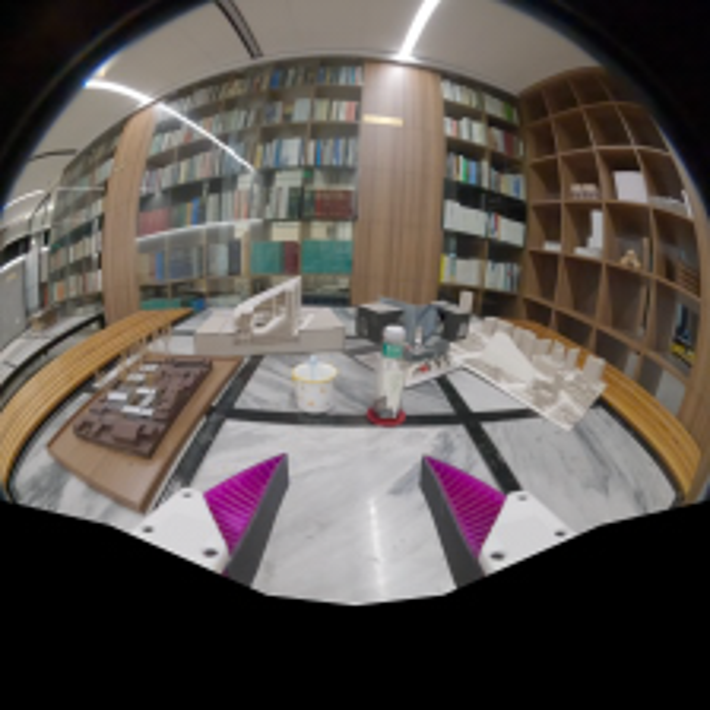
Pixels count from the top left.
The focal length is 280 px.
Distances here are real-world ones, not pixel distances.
Calculate the distance from the spot at column 258, row 226 to the spot at column 556, row 324.
2.76 metres

Distance, the spot at column 397, row 255 to the spot at column 530, row 182?
1.69 metres

is the spot at column 258, row 226 further away than 4 metres from cam
no

Estimate how far from the lens the spot at column 530, row 182 is.
1.94 metres

Tell me the distance between the spot at column 375, row 274 and the spot at column 191, row 153.
2.25 metres

